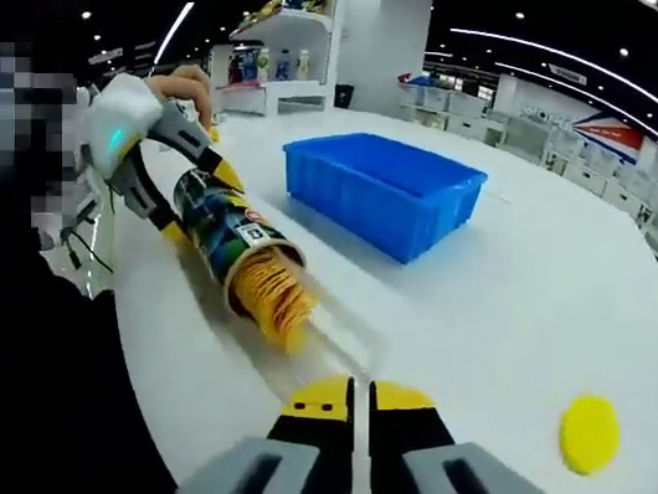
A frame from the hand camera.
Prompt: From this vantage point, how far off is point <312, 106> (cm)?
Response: 132.5 centimetres

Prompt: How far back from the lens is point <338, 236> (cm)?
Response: 29.4 centimetres

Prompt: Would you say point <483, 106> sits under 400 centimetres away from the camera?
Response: Yes

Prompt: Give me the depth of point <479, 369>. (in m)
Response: 0.154 metres

